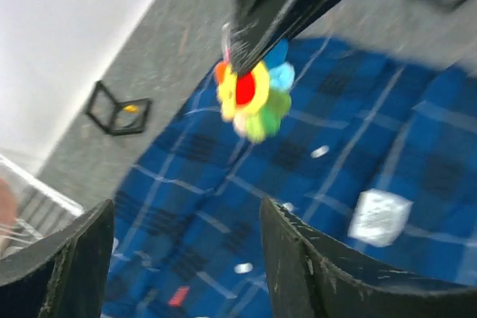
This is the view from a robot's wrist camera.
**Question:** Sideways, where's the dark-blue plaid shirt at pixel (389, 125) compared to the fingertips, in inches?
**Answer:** Right 10 in

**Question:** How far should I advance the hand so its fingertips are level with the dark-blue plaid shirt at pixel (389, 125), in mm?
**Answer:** Approx. 227 mm

